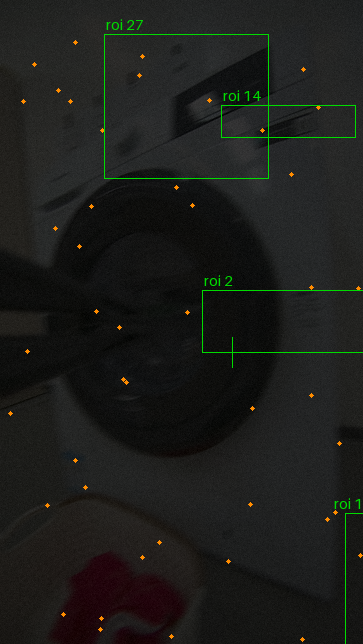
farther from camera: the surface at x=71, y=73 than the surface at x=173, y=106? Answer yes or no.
Yes

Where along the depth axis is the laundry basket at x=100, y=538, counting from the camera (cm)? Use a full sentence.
The laundry basket at x=100, y=538 has a depth from the camera of 47.4 centimeters.

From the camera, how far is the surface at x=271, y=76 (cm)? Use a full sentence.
From the viewpoint of this photo, the surface at x=271, y=76 is 39.8 centimeters away.

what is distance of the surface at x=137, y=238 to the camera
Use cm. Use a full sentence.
The camera is separated from the surface at x=137, y=238 by 48.7 centimeters.

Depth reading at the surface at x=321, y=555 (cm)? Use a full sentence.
Along the camera's viewing axis, the surface at x=321, y=555 is 39.0 centimeters out.

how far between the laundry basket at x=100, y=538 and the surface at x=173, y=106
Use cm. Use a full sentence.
The actual distance between the laundry basket at x=100, y=538 and the surface at x=173, y=106 is close to 88.2 centimeters.

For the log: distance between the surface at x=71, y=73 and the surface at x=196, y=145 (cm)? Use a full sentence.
The direct distance between the surface at x=71, y=73 and the surface at x=196, y=145 works out to 56.3 centimeters.

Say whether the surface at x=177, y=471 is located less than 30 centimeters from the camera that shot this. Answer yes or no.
No

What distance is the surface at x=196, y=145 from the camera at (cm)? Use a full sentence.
The depth at the surface at x=196, y=145 is 45.3 centimeters.

